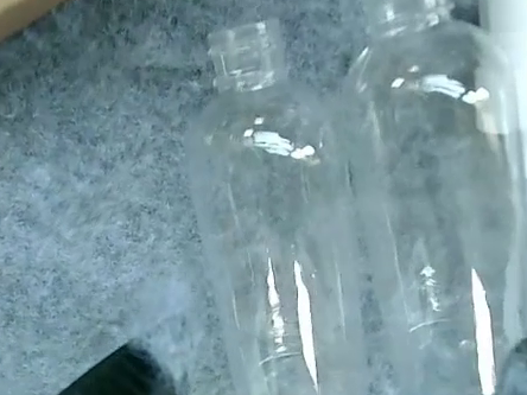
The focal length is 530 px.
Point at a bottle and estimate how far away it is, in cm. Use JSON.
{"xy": [270, 178], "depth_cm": 16.9}
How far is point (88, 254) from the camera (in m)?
0.181
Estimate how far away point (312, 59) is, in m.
0.158
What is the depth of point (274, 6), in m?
0.153
